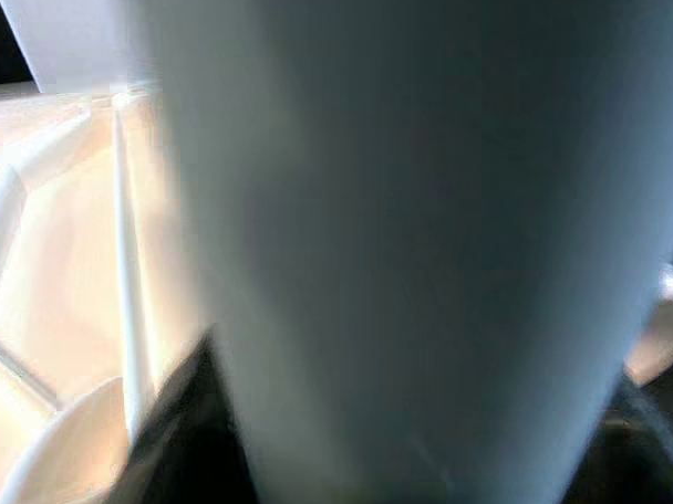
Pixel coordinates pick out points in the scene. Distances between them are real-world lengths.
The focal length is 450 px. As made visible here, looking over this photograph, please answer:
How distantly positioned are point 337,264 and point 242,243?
0.042ft

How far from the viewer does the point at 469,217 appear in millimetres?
49

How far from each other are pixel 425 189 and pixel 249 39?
0.024 m

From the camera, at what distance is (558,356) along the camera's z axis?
0.192 feet

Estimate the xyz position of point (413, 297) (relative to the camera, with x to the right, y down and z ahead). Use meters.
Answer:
(0.009, 0.005, 0.053)

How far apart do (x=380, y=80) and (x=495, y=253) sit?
0.023m

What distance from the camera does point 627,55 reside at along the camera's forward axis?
44mm

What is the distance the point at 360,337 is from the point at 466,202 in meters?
0.021

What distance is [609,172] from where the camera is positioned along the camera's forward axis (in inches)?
1.94

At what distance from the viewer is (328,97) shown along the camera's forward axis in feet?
0.151

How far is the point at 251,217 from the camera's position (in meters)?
0.053

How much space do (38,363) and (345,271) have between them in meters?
0.147

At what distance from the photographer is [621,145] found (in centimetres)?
4.8

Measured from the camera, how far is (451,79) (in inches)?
1.74

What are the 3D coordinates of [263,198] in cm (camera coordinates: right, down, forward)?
(-0.8, -0.6, 5.2)

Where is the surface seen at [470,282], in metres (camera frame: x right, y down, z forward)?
(0.016, 0.004, 0.052)

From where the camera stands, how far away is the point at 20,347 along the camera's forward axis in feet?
0.521
